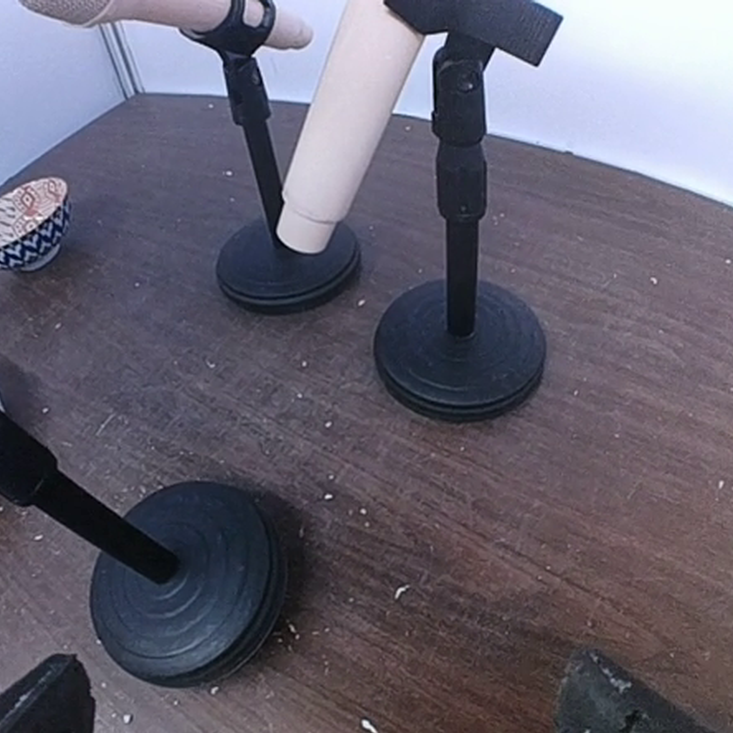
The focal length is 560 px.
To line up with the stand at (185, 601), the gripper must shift left.
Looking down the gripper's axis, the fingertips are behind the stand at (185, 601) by 0.122 m.
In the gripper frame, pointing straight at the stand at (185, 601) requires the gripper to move down.
